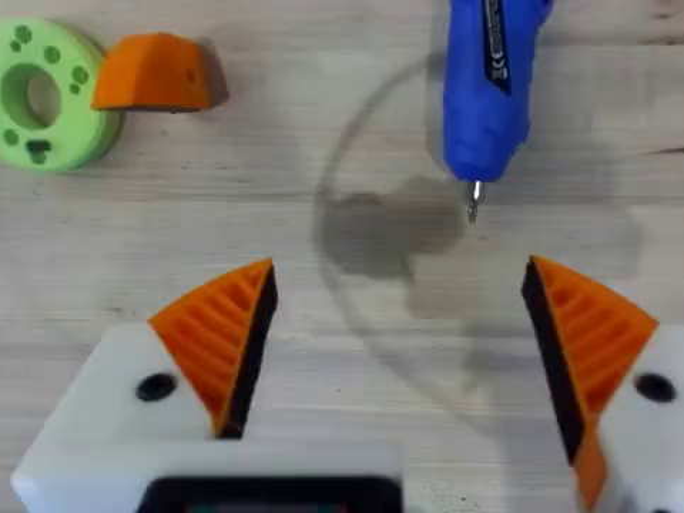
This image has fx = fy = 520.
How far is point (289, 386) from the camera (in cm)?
36.3
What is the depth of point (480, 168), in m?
0.279
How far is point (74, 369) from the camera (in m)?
0.372
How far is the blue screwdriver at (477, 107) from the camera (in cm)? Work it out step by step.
True size ≈ 4.5 cm
Endpoints: (442, 105), (528, 111)
Size in the image = √((528 - 442)² + (111 - 105)²) = 86 px
Distance from the camera = focal length · true size / size in the image = 520 · 4.5 / 86 = 27.2 cm
